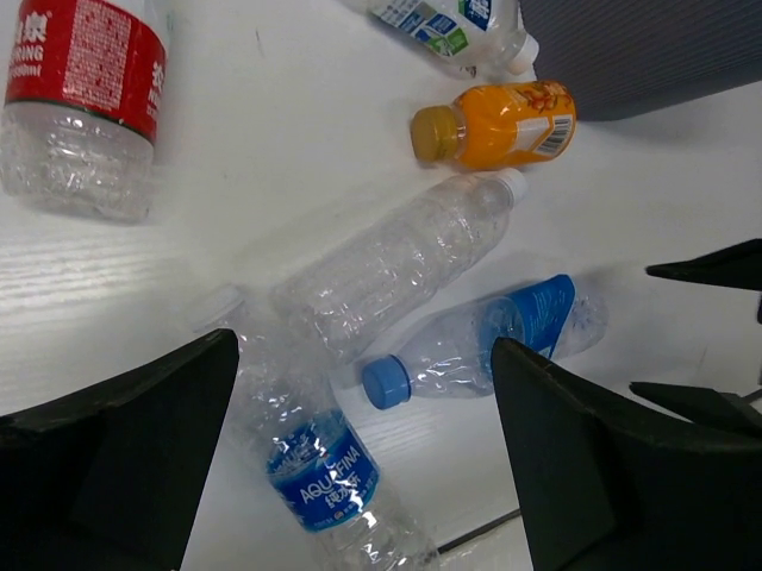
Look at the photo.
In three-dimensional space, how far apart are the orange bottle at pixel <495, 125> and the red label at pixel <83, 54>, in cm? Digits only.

25.0

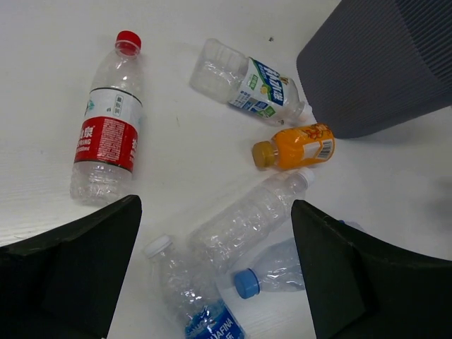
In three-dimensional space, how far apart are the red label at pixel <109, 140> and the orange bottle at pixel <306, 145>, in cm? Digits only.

26.5

